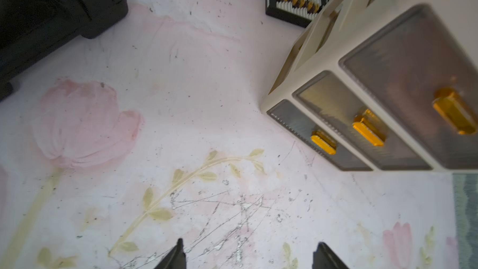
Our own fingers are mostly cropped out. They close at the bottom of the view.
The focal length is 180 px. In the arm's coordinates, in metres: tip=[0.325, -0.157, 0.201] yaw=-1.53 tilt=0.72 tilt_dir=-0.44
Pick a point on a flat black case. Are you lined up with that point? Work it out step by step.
Flat black case: pixel (40, 25)
Where the gripper would land if lowered straight down: (203, 209)
Error right in the image ≈ -0.179 m
Error up in the image ≈ 0.189 m
Image right, in the arm's axes = (cos(yaw), sin(yaw)) = (cos(-1.53), sin(-1.53)) = (0.041, -0.999)
Image up, in the arm's axes = (-sin(yaw), cos(yaw)) = (0.999, 0.041)
Move = error right · image right + error up · image up = -0.179 · (0.041, -0.999) + 0.189 · (0.999, 0.041) = (0.181, 0.187) m
Goal = tip + move = (0.325, -0.157) + (0.181, 0.187) = (0.506, 0.030) m
Distance to move = √(0.181² + 0.187²) = 0.260 m
Lined up (within 0.02 m)? 0.260 ≥ 0.02, so no
